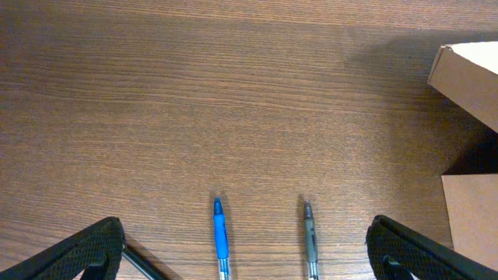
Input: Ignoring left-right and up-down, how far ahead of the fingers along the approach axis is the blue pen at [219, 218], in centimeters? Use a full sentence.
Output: Counting only the direction the gripper points, the blue pen at [219, 218] is ahead of the jaw tips by 11.7 centimeters.
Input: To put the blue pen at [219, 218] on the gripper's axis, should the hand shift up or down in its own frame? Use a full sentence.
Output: For pointing at the blue pen at [219, 218], the required vertical shift in the gripper frame is down.
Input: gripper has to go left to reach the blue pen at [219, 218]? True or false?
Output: True
